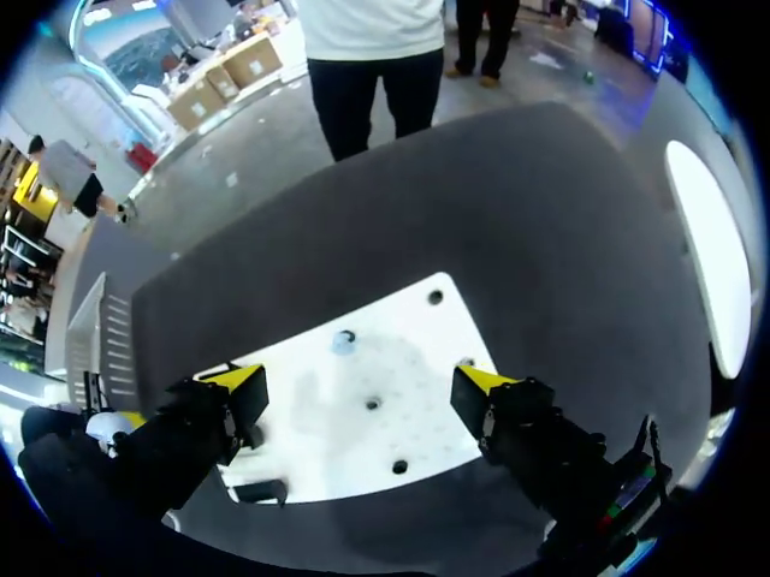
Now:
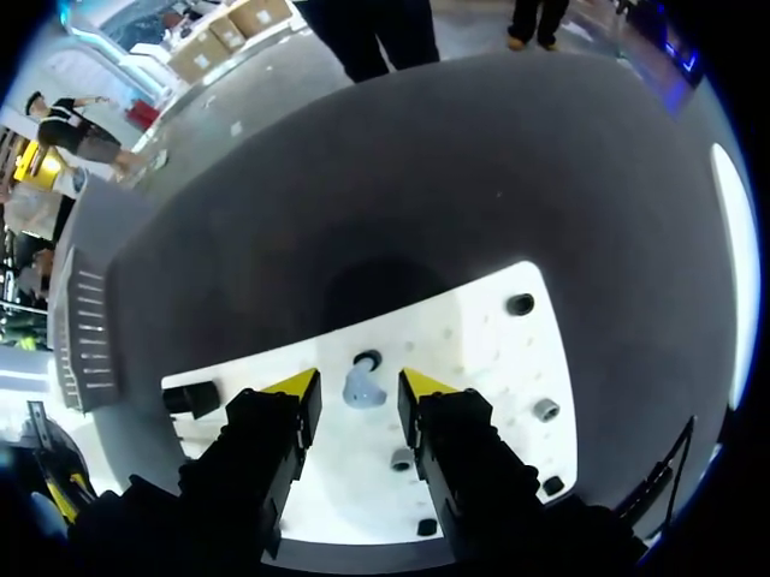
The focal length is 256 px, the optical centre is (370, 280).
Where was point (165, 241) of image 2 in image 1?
[198, 273]
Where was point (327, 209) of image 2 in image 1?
[321, 253]
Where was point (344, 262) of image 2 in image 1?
[332, 283]
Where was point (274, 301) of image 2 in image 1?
[289, 309]
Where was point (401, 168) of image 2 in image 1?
[365, 225]
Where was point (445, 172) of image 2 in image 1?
[392, 225]
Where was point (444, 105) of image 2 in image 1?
[395, 178]
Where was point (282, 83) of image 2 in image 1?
[274, 137]
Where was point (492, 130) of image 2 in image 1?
[425, 193]
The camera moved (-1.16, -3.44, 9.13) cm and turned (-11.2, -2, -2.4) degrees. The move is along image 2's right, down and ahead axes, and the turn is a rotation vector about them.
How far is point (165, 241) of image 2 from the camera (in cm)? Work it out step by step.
Same point in image 1: (198, 273)
Lens distortion: too large to triangulate
Estimated depth ≈ 19.4 cm
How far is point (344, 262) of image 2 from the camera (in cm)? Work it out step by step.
Same point in image 1: (332, 283)
Lens distortion: small
Corrected for the turn = (332, 283) rotated by (11.2, 2, 2.4) degrees = (341, 231)
Disparity in y = 231 − 262 = -31 px
Pixels from centre = 231 − 280 = -49 px
Depth = (focal length × move down − pixels from centre × move ahead) ÷ disparity = (256 × (-3.44) − (-49) × 9.13) ÷ (-31) = (-880.64 − (-447.37)) ÷ (-31) = -433.27 ÷ (-31) = 14.0 cm
